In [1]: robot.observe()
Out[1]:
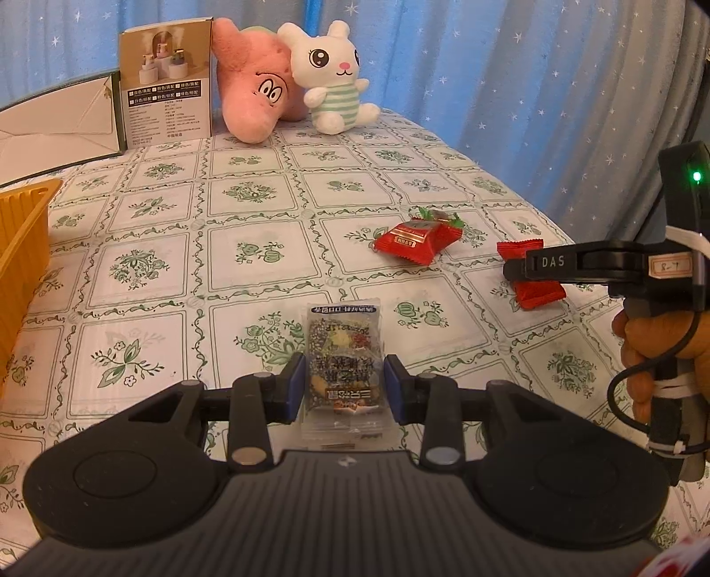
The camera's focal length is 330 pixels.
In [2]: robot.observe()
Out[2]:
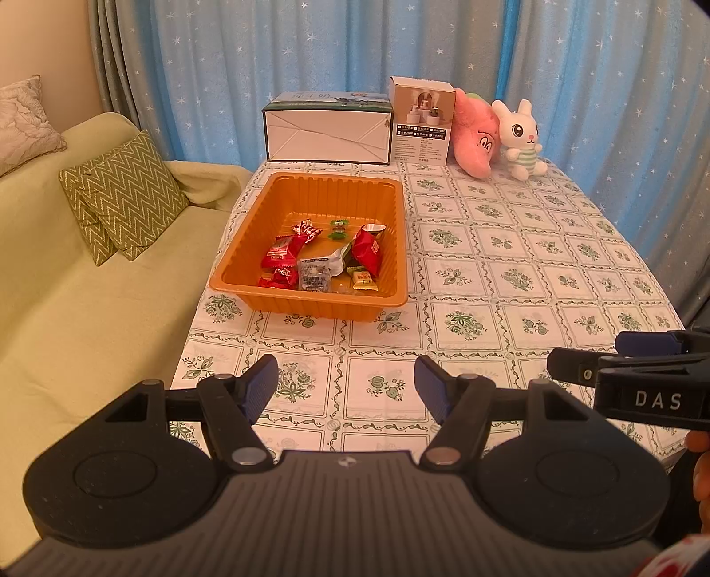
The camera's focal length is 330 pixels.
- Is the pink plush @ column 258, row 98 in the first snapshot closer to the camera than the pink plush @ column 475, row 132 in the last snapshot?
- Yes
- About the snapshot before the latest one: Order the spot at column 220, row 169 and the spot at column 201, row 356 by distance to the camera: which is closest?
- The spot at column 201, row 356
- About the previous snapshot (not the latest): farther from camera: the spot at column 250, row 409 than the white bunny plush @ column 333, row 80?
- No
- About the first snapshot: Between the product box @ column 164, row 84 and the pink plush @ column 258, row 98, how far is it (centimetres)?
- About 13.8 centimeters
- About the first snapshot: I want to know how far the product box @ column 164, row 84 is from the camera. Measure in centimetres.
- About 34.5 centimeters
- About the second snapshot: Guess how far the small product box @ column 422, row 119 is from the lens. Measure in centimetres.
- About 63.7 centimeters
